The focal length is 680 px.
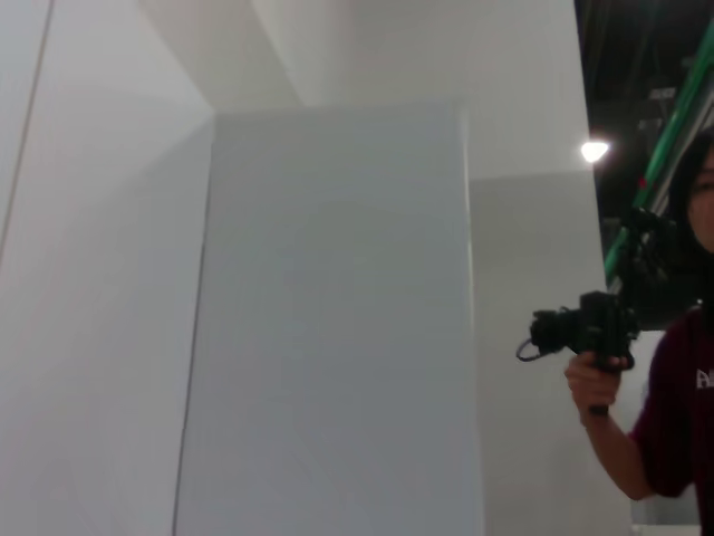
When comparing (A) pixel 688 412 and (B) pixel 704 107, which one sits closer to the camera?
(A) pixel 688 412

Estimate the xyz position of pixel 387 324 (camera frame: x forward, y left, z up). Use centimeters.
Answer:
(87.9, -5.0, -7.0)

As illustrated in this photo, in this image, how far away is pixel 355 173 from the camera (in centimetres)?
94.0

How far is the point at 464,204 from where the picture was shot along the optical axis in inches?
35.72

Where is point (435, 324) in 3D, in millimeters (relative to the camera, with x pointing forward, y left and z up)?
(870, -111, -69)

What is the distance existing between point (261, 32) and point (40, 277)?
82.9cm

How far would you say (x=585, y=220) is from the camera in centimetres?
176.1

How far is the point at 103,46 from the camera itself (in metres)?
0.754

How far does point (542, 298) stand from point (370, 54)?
2.863 feet

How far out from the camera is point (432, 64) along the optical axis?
1.966 m

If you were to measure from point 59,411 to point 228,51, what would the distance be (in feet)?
2.311

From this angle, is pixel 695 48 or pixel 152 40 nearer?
pixel 152 40

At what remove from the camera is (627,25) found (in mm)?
3314

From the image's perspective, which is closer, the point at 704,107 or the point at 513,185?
the point at 513,185

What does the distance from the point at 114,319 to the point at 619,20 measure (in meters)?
3.289

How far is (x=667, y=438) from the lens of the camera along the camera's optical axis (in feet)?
3.675

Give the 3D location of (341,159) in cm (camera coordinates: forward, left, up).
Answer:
(94.9, 1.0, 15.6)

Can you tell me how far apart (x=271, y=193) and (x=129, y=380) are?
32.4cm

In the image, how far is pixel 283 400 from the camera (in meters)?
0.873

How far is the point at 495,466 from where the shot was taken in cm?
162.7

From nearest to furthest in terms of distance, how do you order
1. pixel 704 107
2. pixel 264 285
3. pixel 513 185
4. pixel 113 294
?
pixel 113 294
pixel 264 285
pixel 513 185
pixel 704 107

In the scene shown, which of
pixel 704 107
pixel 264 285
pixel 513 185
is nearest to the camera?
pixel 264 285

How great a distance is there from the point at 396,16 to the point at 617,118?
2.186m
